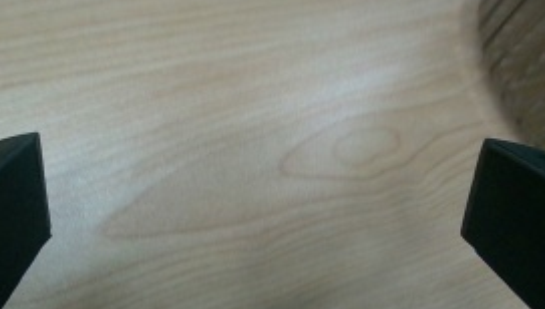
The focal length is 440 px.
The distance from the camera to the point at (169, 57) comes out to 0.15 m.
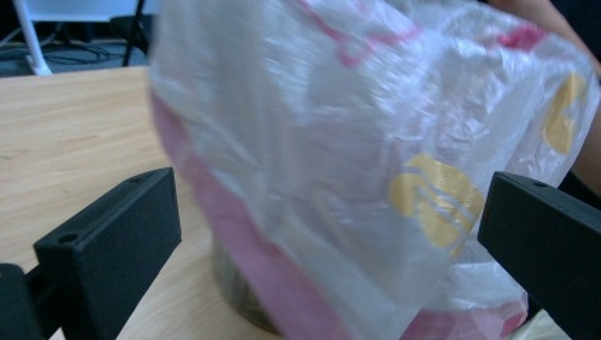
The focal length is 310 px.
The distance from the camera to the point at (104, 163) comes out to 0.37 m.
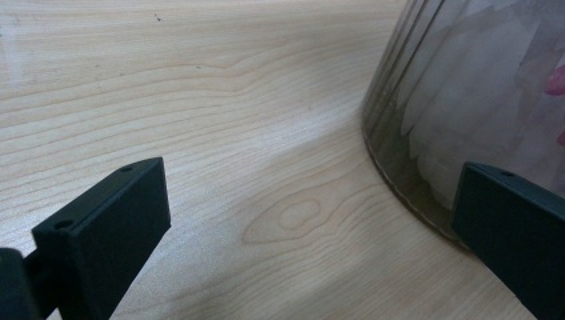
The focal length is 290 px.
The distance from the camera to the point at (444, 252) comes out to 0.15 m.
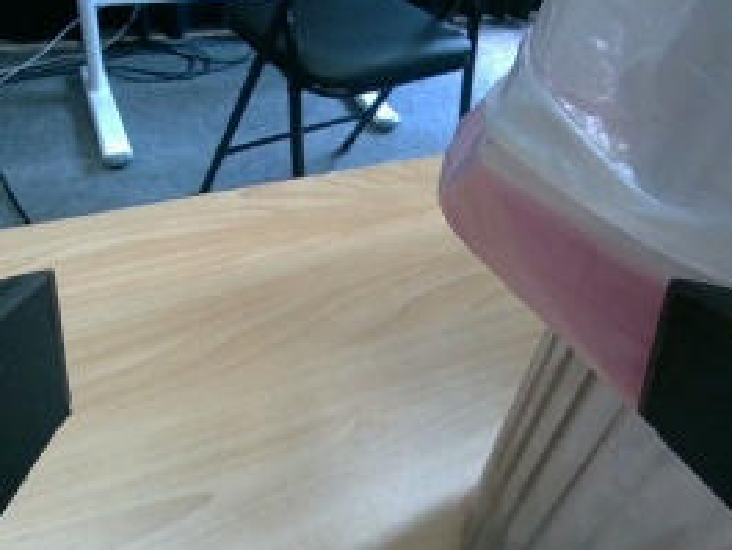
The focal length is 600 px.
The distance from the camera to the point at (349, 319) comes out to 0.32 m.
